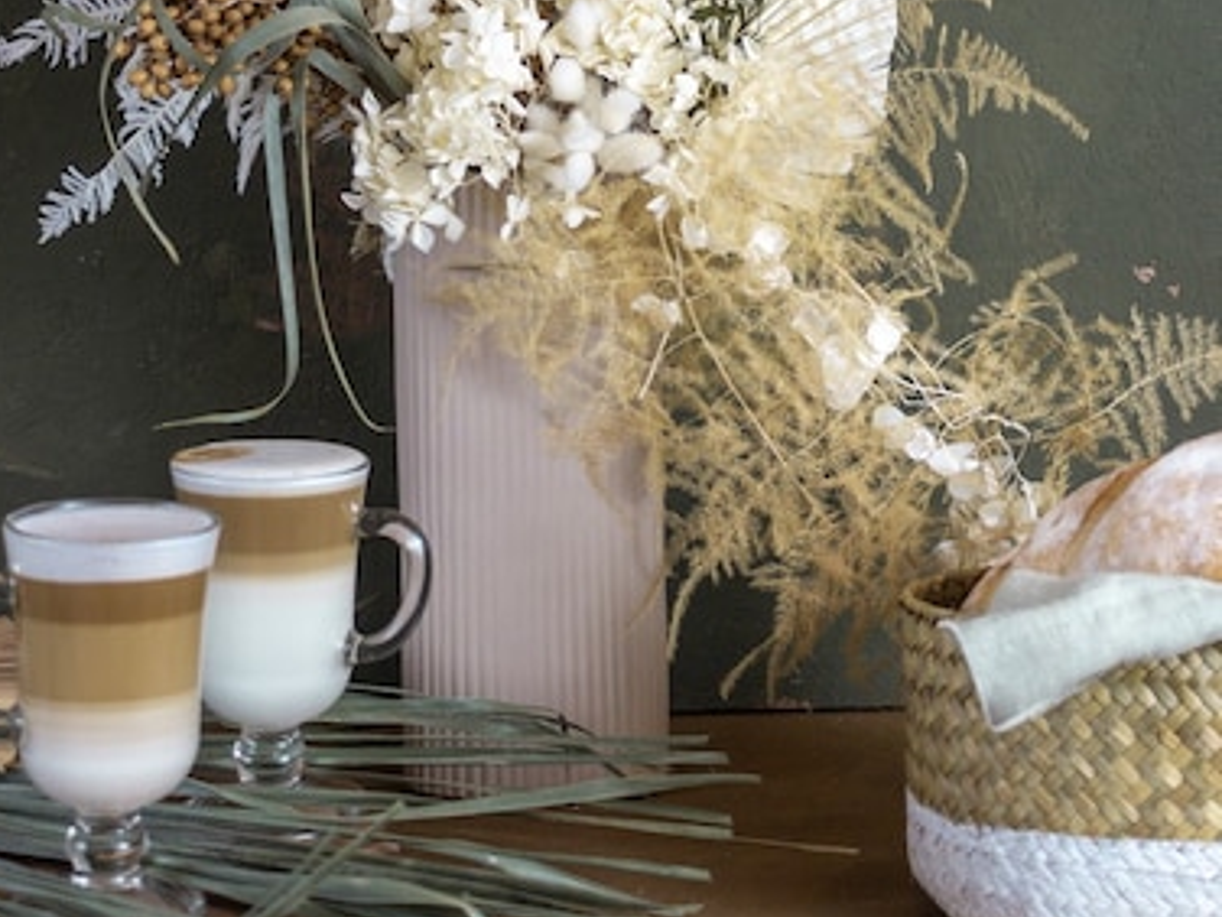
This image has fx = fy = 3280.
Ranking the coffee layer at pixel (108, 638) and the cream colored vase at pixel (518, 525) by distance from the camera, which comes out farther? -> It's the cream colored vase.
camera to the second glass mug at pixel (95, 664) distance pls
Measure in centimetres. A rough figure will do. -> 122 cm.
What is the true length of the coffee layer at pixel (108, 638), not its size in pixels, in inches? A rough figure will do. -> Around 3 in, longest side.
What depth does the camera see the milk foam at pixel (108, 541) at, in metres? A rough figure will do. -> That's 1.22 m.
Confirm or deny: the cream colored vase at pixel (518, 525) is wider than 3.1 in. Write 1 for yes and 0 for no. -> 1
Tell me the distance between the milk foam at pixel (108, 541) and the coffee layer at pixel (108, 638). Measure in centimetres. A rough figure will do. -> roughly 4 cm
